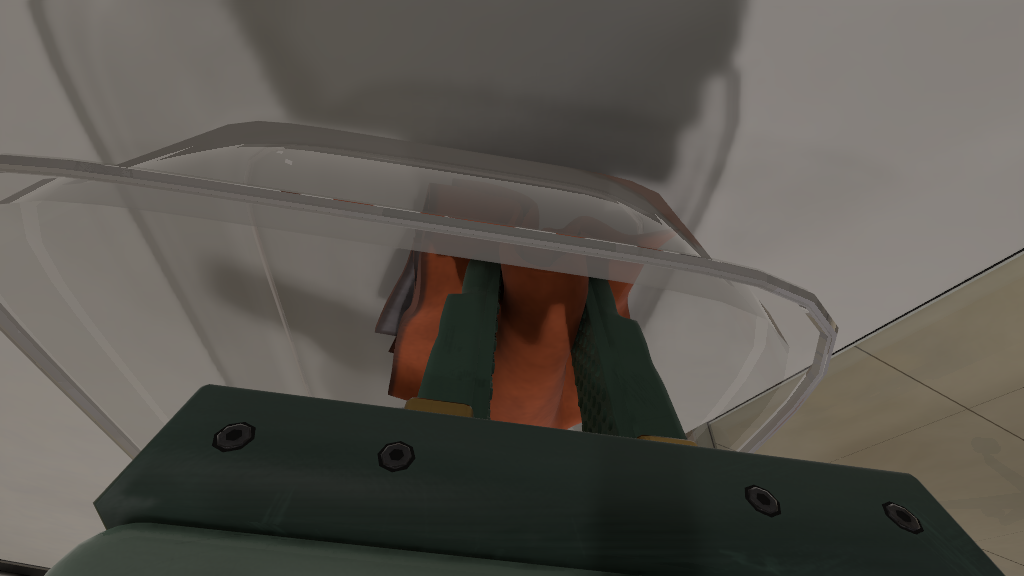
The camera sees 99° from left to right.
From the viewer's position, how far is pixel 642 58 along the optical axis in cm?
11.4

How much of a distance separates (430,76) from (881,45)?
11.4cm

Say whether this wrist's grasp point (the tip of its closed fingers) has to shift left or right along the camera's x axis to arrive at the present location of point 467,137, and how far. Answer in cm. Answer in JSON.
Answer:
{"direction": "left", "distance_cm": 2.1}

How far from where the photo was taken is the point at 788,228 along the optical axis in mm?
146

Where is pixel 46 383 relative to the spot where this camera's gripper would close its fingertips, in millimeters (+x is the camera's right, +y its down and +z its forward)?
(-273, 55, 97)

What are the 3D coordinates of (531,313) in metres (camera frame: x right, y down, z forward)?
(0.005, 0.007, 0.120)

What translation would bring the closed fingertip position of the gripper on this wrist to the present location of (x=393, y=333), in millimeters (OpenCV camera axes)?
(-55, 19, 23)

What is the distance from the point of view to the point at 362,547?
4.8 centimetres

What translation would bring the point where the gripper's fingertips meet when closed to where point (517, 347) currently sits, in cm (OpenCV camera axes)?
(-0.6, 1.8, -2.3)

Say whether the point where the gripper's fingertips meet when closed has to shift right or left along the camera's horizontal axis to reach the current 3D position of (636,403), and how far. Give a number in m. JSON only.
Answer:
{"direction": "right", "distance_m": 0.018}

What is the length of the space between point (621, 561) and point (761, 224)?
0.130 m

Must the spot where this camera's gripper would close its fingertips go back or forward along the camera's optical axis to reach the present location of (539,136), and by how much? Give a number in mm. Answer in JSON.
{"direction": "back", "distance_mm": 23}

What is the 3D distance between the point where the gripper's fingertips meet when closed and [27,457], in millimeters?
427

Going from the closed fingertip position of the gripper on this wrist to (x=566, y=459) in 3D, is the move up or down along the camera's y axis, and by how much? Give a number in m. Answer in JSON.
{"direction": "down", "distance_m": 0.025}

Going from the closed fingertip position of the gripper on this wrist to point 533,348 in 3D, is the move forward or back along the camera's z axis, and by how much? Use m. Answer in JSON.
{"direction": "back", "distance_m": 0.025}

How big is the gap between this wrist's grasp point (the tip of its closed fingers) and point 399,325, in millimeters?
53

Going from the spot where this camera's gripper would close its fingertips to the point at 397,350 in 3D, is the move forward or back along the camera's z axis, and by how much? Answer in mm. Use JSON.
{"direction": "forward", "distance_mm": 21}

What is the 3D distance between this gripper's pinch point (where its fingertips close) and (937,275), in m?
0.143

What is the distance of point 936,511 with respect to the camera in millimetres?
64
